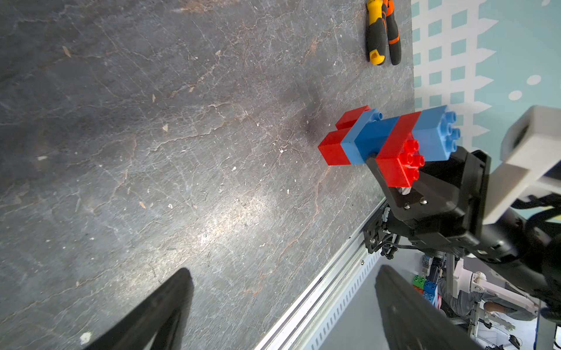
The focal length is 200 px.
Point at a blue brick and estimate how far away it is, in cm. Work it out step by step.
Position in the image: (435, 134)
Opposite edges: (430, 108), (443, 160)
Apparent size = √((443 - 430)² + (160 - 108)²) = 54 px
Physical size ≈ 4.3 cm
Depth = focal length × physical size / apparent size = 200 × 4.3 / 54 = 15.9 cm
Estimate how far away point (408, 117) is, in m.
0.183
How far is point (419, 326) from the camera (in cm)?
6.6
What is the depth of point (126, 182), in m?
0.161
